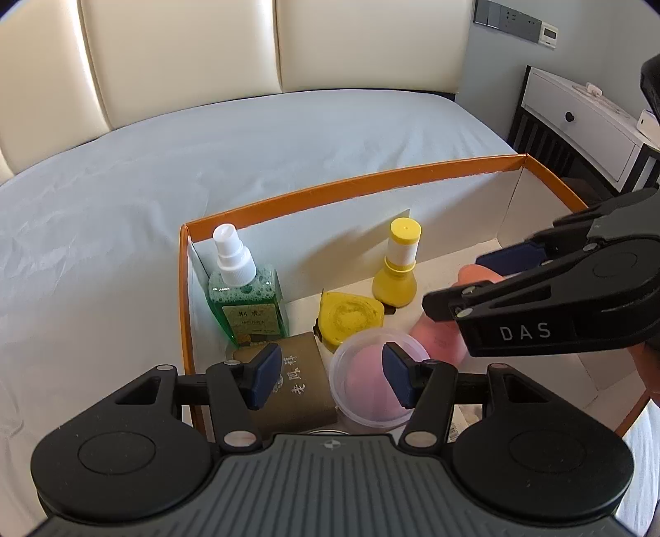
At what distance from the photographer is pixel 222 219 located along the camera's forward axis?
0.183 metres

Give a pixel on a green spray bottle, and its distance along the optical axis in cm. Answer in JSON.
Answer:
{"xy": [243, 298], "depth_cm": 18.8}

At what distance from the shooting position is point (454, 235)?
0.282 m

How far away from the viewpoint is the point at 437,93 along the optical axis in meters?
0.669

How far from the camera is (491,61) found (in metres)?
0.622

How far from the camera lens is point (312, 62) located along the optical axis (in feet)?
1.867

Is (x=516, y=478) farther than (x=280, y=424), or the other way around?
(x=280, y=424)

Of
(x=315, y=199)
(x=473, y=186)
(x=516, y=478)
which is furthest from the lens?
(x=473, y=186)

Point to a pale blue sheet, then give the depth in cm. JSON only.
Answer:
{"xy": [206, 157], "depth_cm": 44.6}

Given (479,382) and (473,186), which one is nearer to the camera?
(479,382)

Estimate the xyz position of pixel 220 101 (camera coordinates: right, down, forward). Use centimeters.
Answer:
(-26.9, -40.9, 61.1)

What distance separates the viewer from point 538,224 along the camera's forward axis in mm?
239

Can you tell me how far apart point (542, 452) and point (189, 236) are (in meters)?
0.202

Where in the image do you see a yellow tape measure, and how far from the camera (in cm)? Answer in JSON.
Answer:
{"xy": [351, 316], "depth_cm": 22.7}

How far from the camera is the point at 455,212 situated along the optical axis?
0.254m

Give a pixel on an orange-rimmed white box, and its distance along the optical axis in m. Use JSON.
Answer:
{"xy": [351, 182], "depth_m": 0.196}

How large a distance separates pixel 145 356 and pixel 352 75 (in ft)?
2.217

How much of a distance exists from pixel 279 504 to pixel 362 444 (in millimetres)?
24

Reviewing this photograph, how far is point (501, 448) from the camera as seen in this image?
5.3 centimetres

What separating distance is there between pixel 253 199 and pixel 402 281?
0.754 feet

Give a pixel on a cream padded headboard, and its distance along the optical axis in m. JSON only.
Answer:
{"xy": [186, 54], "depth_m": 0.497}

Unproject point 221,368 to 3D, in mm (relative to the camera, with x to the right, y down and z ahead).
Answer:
(-38, 30, 96)

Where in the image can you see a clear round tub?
[371,380]
